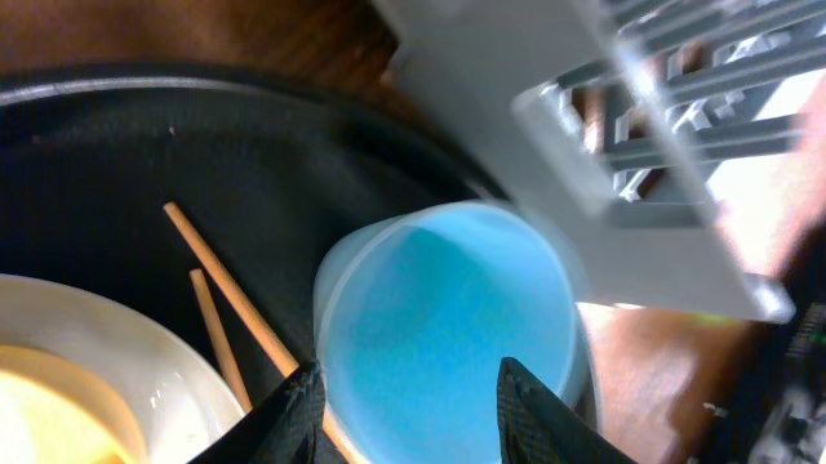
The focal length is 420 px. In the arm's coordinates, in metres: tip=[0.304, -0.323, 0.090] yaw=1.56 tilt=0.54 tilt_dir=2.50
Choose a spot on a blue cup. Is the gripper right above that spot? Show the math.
Blue cup: at (420, 371)
Going straight down, the gripper lands at: (338, 302)
Error right in the image ≈ 0.021 m
Error up in the image ≈ -0.018 m
Image right, in the arm's axes = (cos(yaw), sin(yaw)) = (cos(1.56), sin(1.56)) = (0.011, 1.000)
Image up, in the arm's axes = (-sin(yaw), cos(yaw)) = (-1.000, 0.011)
Move = error right × image right + error up × image up = 0.021 × (0.011, 1.000) + (-0.018) × (-1.000, 0.011) = (0.018, 0.021) m
Target = tip + move = (0.304, -0.323) + (0.018, 0.021) = (0.322, -0.302) m
Length of the move = √(0.018² + 0.021²) = 0.028 m
Lined up (within 0.02 m)? 0.028 ≥ 0.02, so no
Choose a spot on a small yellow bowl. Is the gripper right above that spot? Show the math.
Small yellow bowl: at (67, 418)
Going straight down, the gripper lands at: (338, 302)
Error right in the image ≈ -0.100 m
Error up in the image ≈ -0.036 m
Image right, in the arm's axes = (cos(yaw), sin(yaw)) = (cos(1.56), sin(1.56)) = (0.011, 1.000)
Image up, in the arm's axes = (-sin(yaw), cos(yaw)) = (-1.000, 0.011)
Move = error right × image right + error up × image up = -0.100 × (0.011, 1.000) + (-0.036) × (-1.000, 0.011) = (0.035, -0.100) m
Target = tip + move = (0.304, -0.323) + (0.035, -0.100) = (0.339, -0.423) m
Length of the move = √(0.035² + (-0.100)²) = 0.106 m
Lined up (within 0.02 m)? 0.106 ≥ 0.02, so no
